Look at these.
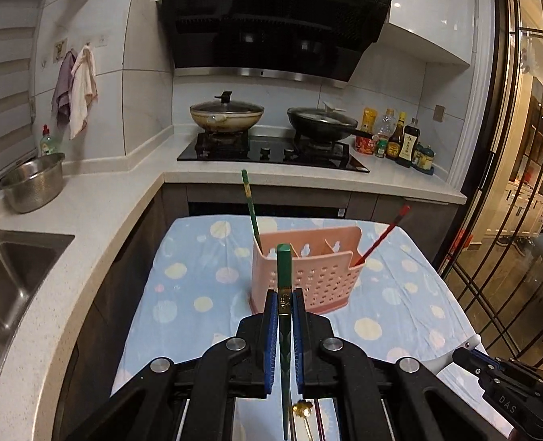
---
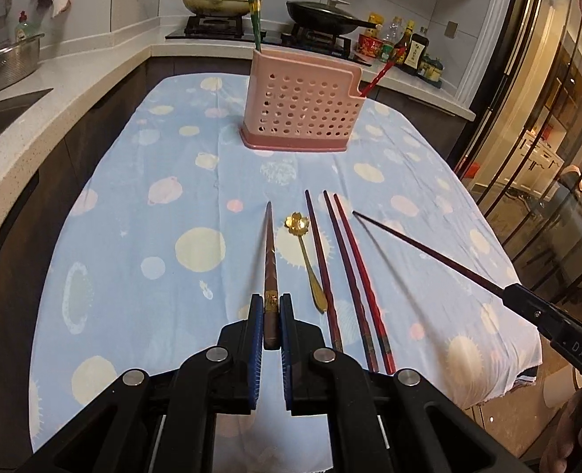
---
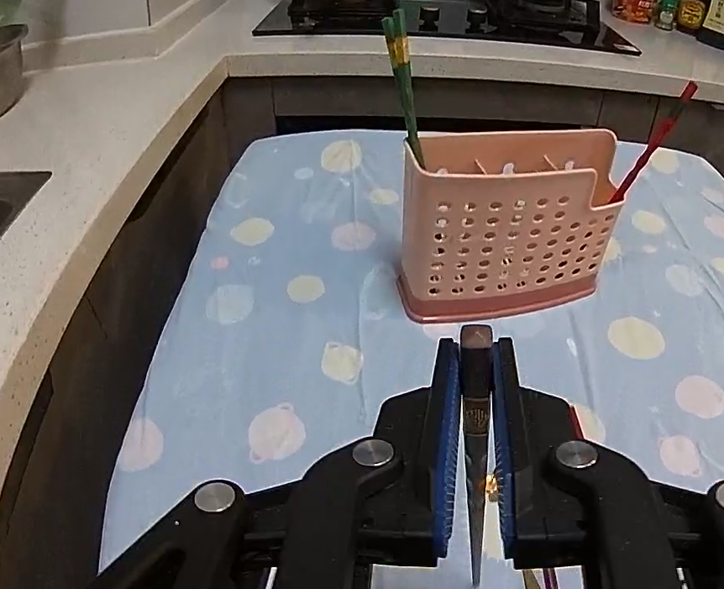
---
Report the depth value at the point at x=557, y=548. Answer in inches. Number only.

2.5

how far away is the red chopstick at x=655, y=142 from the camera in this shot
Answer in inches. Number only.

14.6

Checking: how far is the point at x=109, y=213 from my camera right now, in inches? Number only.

19.1

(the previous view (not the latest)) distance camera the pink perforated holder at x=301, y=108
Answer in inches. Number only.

14.5

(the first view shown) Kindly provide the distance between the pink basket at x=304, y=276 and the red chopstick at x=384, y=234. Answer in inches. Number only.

6.1

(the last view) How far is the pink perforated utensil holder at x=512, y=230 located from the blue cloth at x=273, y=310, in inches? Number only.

8.5

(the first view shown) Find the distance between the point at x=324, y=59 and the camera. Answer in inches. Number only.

39.4

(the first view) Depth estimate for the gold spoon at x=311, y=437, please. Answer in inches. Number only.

9.0

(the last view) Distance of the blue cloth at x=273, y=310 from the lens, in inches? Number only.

17.8

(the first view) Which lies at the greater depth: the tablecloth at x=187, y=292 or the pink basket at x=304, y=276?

tablecloth

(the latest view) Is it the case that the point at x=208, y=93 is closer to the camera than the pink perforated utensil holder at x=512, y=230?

Nope.

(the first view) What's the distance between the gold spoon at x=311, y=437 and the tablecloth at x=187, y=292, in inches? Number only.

12.8

